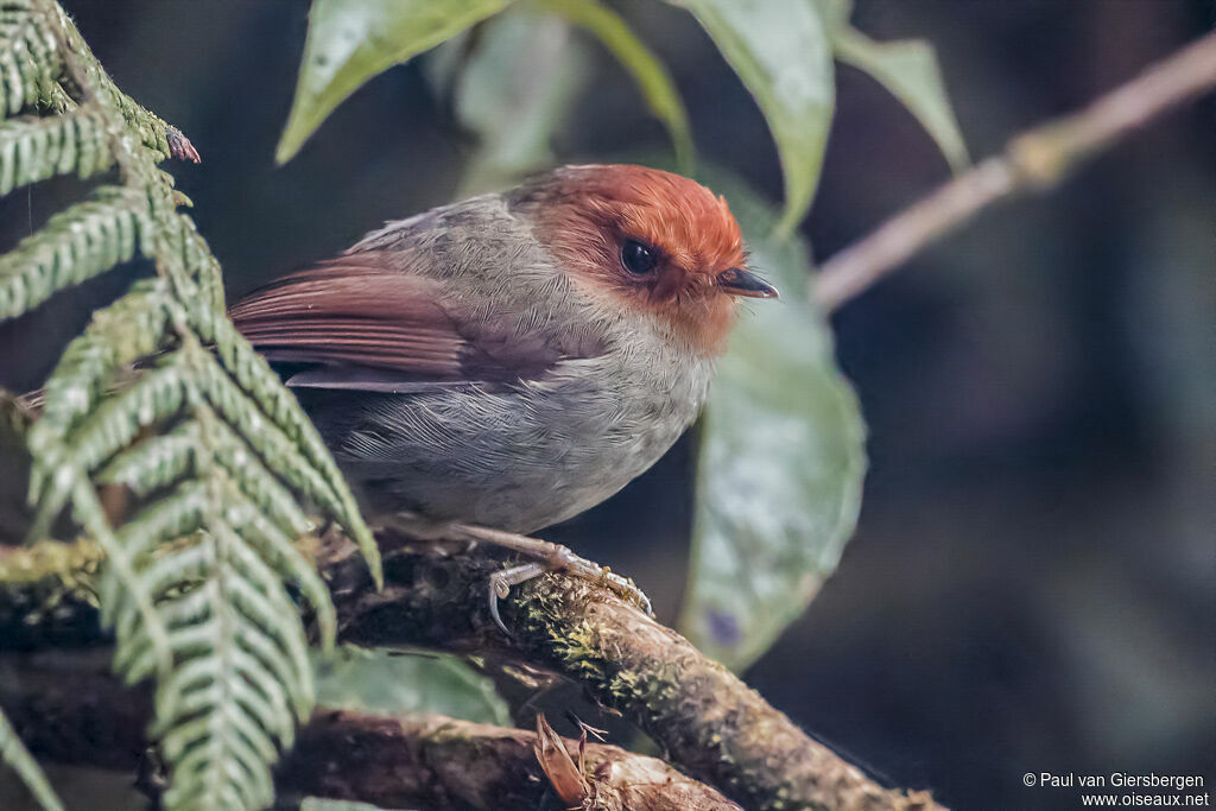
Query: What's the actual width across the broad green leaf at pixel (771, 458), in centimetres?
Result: 2.8 centimetres.
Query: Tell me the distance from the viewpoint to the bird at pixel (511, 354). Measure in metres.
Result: 0.227 metres.
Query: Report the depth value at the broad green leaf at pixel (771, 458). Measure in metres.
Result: 0.270 metres.
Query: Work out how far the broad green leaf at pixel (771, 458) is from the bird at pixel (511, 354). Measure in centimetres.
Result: 6.4 centimetres.
